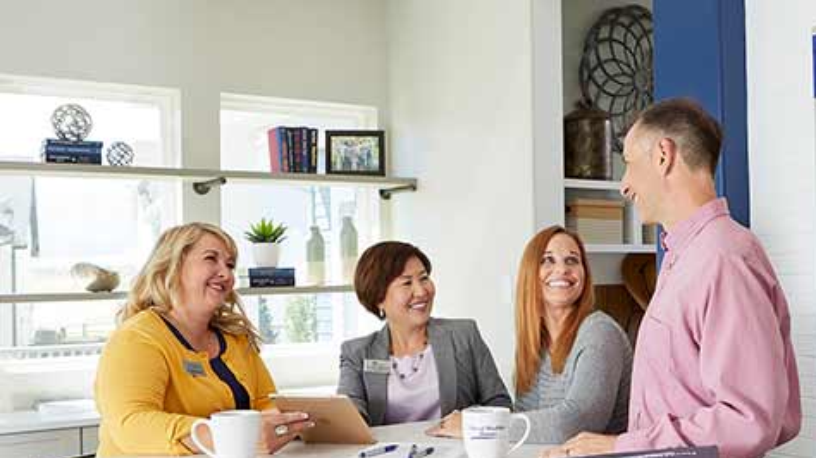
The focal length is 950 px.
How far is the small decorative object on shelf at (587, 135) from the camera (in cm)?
428.9
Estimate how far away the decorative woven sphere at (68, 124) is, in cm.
400.4
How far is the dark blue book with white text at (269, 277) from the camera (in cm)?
431.2
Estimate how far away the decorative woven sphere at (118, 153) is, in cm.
407.8
